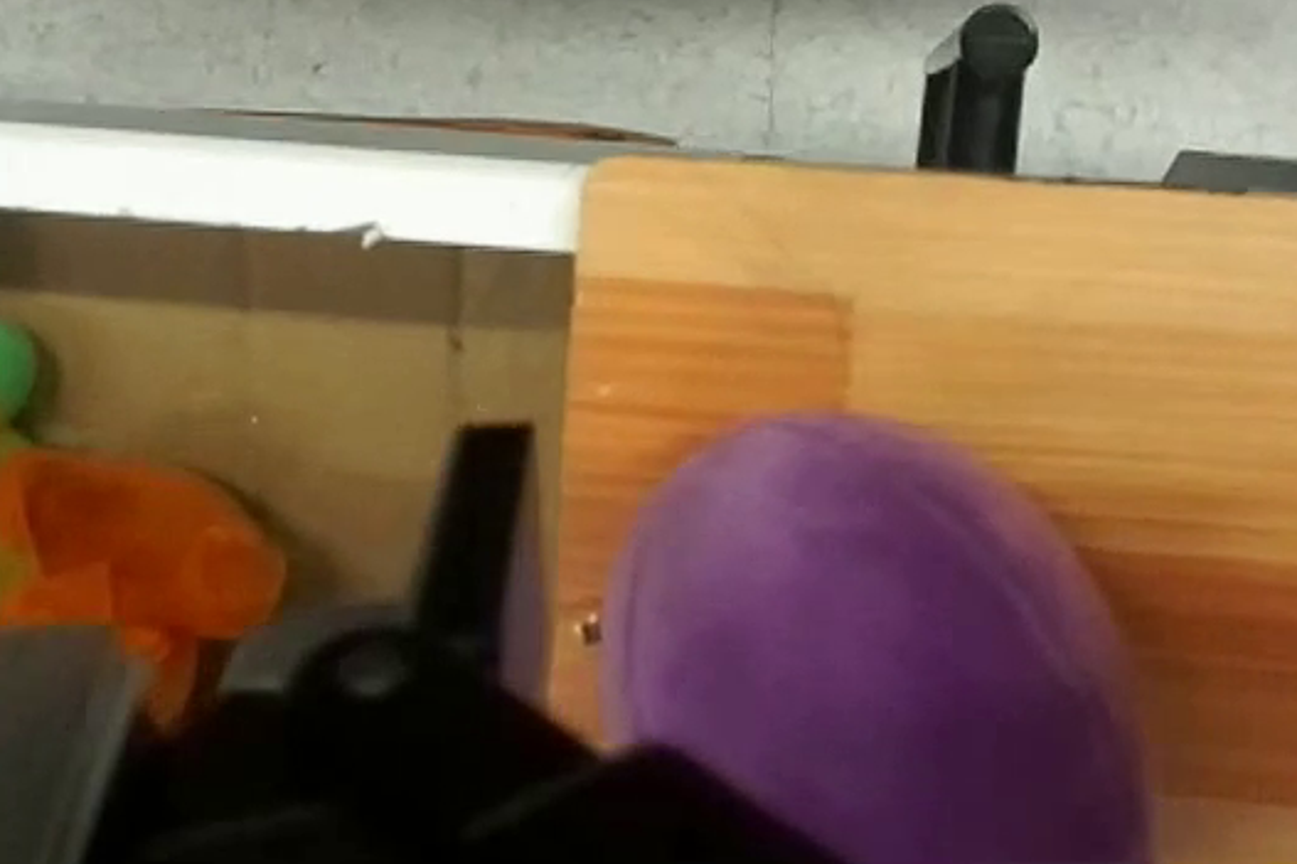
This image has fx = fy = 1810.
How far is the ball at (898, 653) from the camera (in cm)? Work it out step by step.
Actual span ≈ 6.3 cm
Opposite edges: (639, 516), (1148, 786)
Span in the image = √((1148 − 639)² + (786 − 516)²) = 576 px
Distance = focal length × actual span / span in the image = 1810 × 6.3 / 576 = 19.8 cm
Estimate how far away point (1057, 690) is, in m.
0.189
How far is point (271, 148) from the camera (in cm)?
25.8
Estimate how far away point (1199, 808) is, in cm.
23.5
